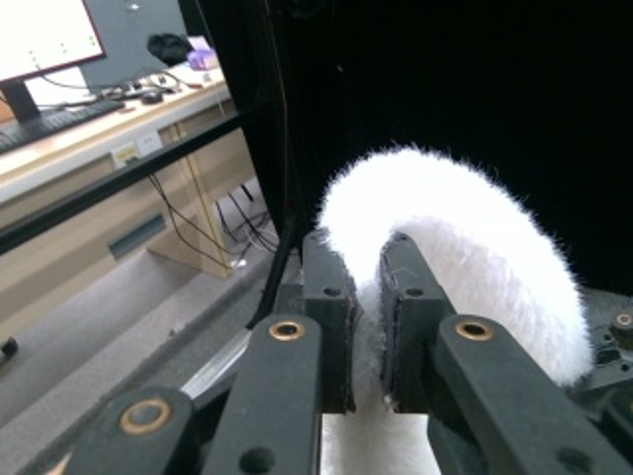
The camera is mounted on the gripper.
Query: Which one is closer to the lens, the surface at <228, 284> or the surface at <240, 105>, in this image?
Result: The surface at <240, 105>, by the look of it.
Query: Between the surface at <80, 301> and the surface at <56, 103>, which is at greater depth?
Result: Probably the surface at <80, 301>.
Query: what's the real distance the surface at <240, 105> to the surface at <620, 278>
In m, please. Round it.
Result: Just about 1.2 m.
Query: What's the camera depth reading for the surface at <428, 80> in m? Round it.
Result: Looks like 1.2 m.
